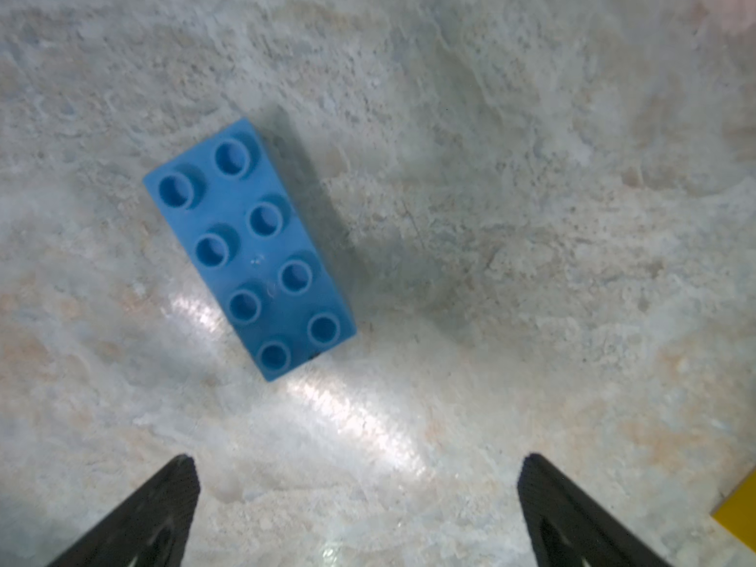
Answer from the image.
How much farther forward along the tool axis is the blue brick at column 218, row 194 than the fingertips in cm? Return JSON.
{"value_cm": 2.7}

how far left-right is the blue brick at column 218, row 194 relative to the hand
Give it in cm. Return JSON. Count right as positive.
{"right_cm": -3.8}

